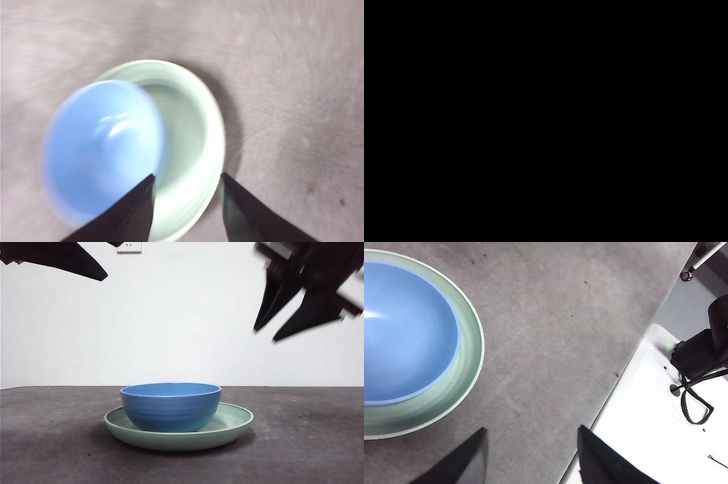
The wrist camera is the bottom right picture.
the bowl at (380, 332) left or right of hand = Left.
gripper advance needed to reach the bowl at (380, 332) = 18.7 cm.
